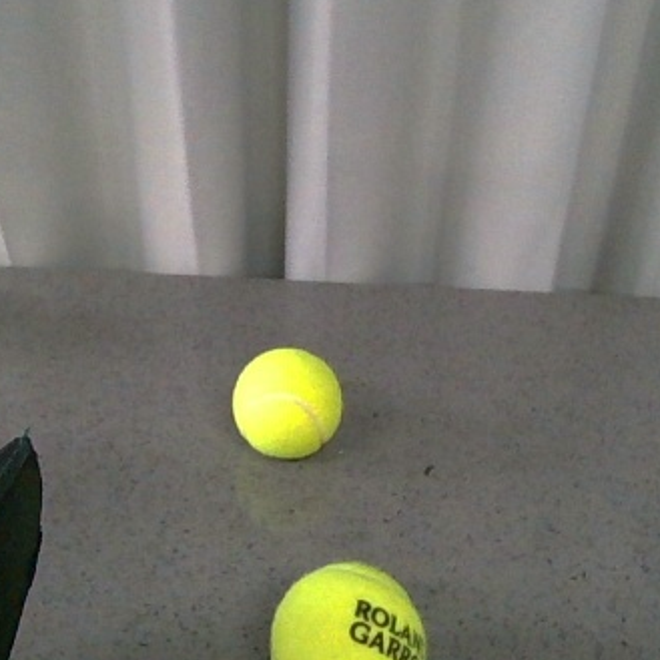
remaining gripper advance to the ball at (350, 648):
0.13 m
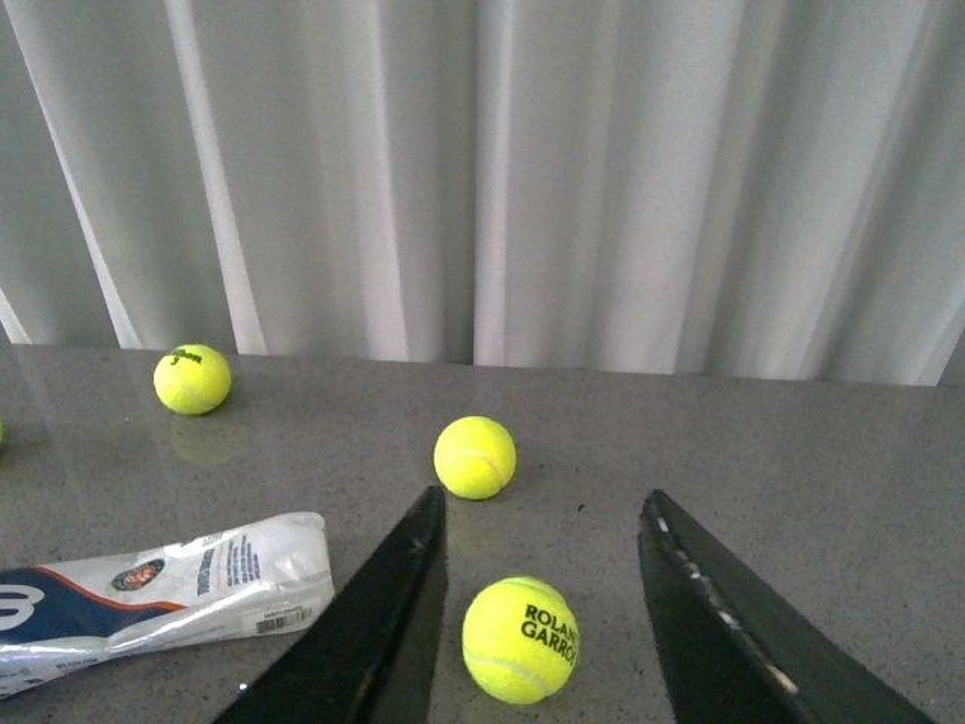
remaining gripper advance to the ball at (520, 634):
0.13 m
